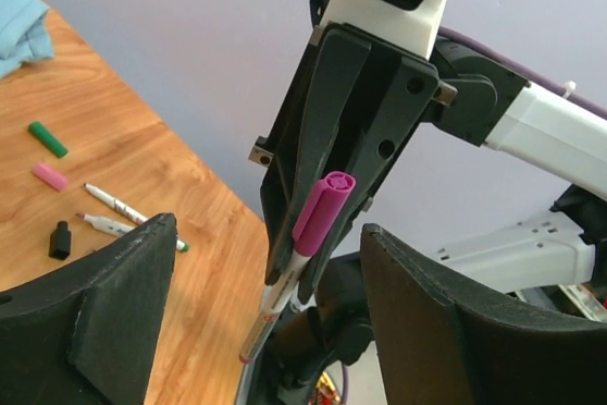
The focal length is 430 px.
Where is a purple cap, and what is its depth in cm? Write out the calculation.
Pixel: (331, 192)
Edges: (305, 203), (334, 220)
Apparent size = √((334 − 305)² + (220 − 203)²) = 34 px
Real size ≈ 1.4 cm
Distance = focal length × real size / apparent size = 430 × 1.4 / 34 = 17.7 cm
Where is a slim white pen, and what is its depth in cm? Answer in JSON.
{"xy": [111, 200], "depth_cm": 42.7}
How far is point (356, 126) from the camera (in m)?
0.214
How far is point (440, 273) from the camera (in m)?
0.097
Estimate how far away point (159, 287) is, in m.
0.129
